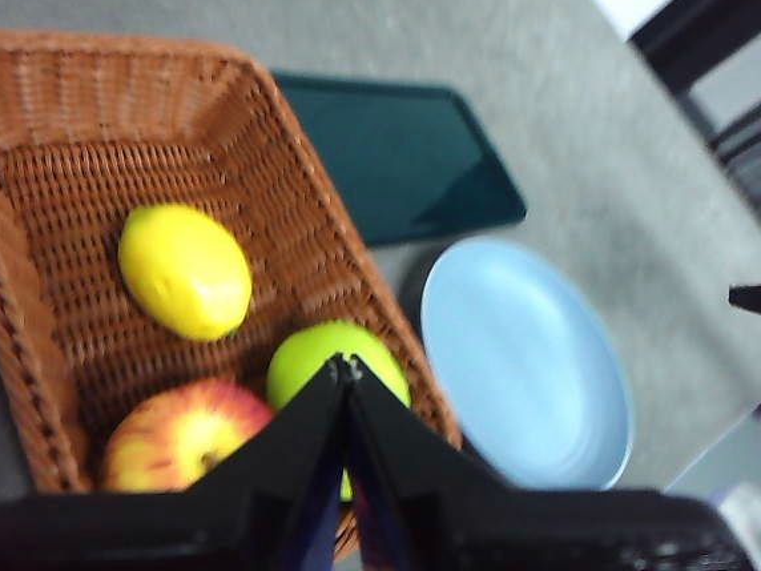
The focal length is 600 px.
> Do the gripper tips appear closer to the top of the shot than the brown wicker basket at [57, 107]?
No.
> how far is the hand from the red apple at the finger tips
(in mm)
I'd put it at 129 mm.
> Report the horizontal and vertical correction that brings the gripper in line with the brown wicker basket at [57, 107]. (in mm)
161 mm to the left and 29 mm up, roughly.
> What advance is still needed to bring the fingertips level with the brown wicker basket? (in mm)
Still 233 mm.
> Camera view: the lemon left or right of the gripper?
It's left for the lemon.
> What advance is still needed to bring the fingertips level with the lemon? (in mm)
Approximately 153 mm.
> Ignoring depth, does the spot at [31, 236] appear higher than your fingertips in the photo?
Yes.
